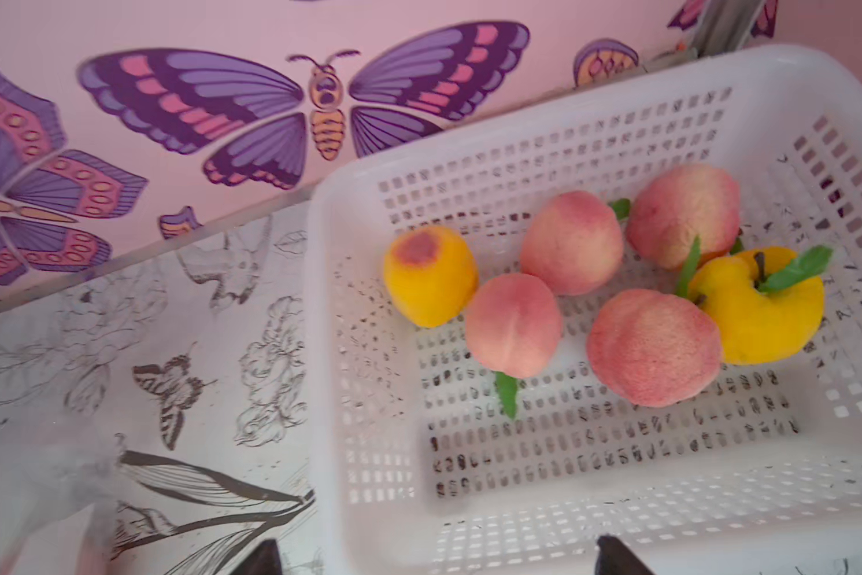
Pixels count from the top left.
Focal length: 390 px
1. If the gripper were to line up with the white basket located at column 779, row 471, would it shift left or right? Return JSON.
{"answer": "right"}
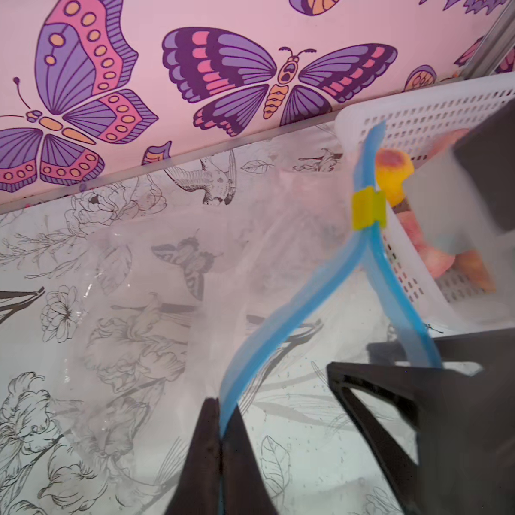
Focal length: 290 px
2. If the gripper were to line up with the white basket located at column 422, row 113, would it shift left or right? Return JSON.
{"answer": "right"}
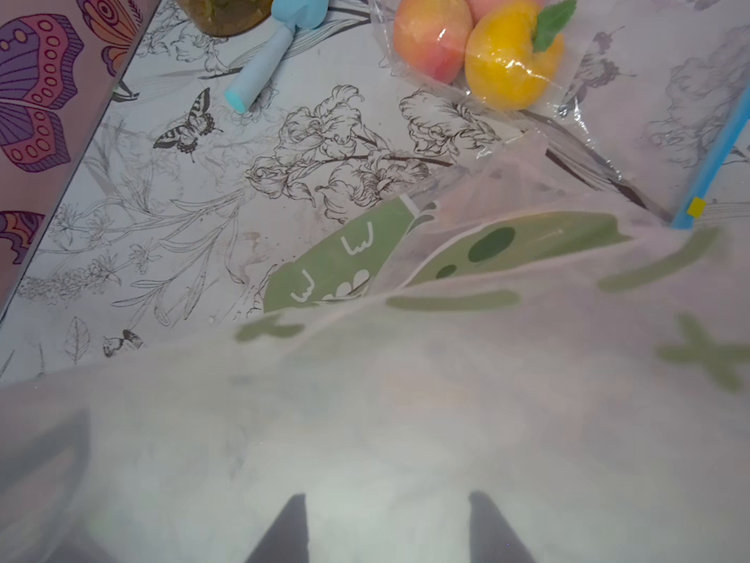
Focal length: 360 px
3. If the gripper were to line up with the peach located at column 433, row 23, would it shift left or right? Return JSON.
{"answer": "right"}
